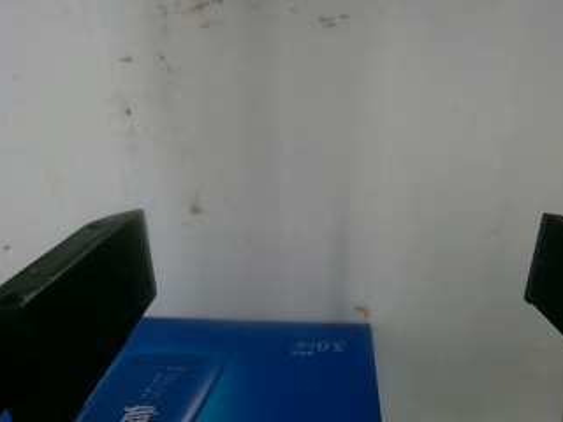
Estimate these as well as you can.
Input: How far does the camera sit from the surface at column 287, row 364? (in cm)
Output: 23.1 cm
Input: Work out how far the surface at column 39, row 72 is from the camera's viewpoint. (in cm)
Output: 25.4 cm
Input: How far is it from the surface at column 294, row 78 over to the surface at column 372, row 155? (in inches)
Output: 2.6 in
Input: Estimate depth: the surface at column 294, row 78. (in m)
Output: 0.230 m
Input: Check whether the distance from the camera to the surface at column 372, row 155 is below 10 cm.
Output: no
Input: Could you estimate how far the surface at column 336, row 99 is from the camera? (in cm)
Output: 23.0 cm
